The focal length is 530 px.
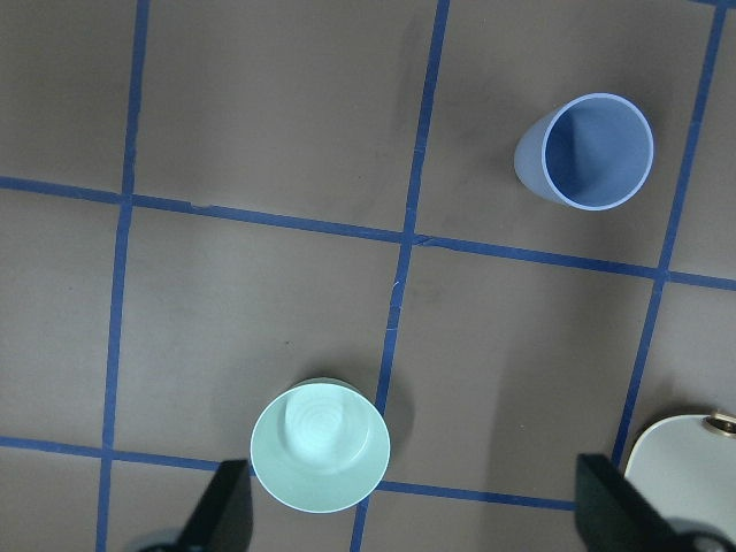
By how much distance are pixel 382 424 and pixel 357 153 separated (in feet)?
0.77

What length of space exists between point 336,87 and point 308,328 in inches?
8.23

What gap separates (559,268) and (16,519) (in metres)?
0.56

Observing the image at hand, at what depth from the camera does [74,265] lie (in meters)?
0.46

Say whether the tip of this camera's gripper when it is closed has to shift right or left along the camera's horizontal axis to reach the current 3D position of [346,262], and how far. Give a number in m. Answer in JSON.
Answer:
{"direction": "left", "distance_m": 0.032}

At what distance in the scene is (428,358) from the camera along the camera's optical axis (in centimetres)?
49.1

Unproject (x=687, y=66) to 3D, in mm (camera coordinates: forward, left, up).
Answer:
(455, -272, 182)

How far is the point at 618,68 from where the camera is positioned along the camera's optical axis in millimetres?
454

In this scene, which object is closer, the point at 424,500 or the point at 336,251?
the point at 336,251

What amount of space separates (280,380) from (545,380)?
24.7cm

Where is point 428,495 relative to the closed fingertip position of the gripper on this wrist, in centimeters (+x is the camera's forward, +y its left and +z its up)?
(35.5, -4.5, -15.2)

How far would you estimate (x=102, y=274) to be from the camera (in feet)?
1.52

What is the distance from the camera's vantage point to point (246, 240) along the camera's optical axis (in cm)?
46.6

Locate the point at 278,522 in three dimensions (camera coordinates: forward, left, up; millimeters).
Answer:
(514, 87, -236)

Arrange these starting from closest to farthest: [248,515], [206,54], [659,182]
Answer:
[248,515] → [206,54] → [659,182]

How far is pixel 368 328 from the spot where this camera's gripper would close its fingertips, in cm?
32.4

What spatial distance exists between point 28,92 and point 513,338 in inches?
18.38

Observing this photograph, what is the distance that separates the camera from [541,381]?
0.50m

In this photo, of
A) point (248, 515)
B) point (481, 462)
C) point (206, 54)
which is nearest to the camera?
point (248, 515)

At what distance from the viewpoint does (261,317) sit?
47.8cm

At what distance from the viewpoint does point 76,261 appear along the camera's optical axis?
461 mm

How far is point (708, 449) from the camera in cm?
50.9

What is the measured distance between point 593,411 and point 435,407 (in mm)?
152

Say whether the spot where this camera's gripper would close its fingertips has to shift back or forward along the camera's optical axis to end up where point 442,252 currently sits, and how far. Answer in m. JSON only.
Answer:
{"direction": "forward", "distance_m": 0.314}

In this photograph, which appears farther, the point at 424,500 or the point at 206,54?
the point at 424,500

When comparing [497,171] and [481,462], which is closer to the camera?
[497,171]

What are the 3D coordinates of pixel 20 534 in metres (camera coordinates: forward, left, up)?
(0.503, 0.332, -0.243)
